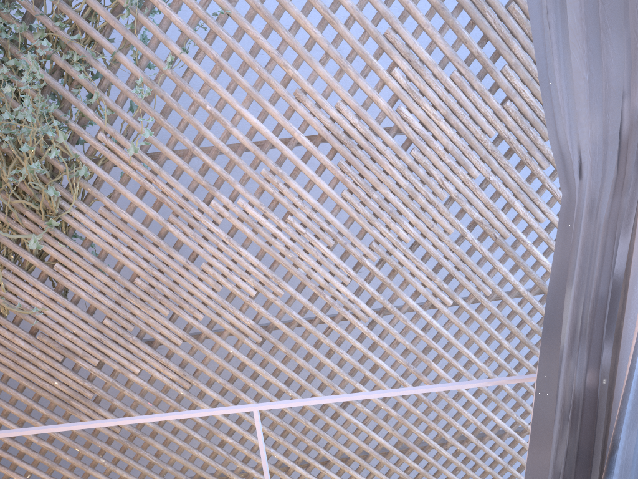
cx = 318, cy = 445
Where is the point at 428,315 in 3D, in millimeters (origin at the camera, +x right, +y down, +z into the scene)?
(537, -637, 2518)

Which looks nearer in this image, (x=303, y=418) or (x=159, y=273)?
(x=159, y=273)

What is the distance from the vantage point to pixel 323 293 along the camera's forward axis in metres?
2.42

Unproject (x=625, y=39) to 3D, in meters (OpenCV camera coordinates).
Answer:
(0.37, -0.49, 0.62)

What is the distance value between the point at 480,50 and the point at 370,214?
753 millimetres

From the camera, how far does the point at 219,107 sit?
2121 millimetres

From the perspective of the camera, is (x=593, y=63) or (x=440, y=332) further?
(x=440, y=332)

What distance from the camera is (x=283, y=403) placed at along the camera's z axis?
0.91m

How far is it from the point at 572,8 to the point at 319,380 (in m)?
3.29

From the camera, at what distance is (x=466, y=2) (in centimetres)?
203

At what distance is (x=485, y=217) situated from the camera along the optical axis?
2.38m

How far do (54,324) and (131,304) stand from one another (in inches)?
14.1

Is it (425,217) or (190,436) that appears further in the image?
(190,436)

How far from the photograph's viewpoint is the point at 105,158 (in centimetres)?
212

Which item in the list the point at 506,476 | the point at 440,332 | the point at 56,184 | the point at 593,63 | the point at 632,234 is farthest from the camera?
the point at 506,476

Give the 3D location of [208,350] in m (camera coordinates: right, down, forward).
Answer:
(-0.53, -0.46, 2.46)

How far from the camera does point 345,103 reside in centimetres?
217

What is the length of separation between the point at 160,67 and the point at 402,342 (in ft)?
4.97

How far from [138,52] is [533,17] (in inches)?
85.3

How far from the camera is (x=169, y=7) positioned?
6.49 ft

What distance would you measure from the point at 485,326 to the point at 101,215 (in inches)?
73.1

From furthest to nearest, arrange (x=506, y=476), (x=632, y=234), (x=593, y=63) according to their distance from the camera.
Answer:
1. (x=506, y=476)
2. (x=632, y=234)
3. (x=593, y=63)

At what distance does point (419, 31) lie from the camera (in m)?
2.10
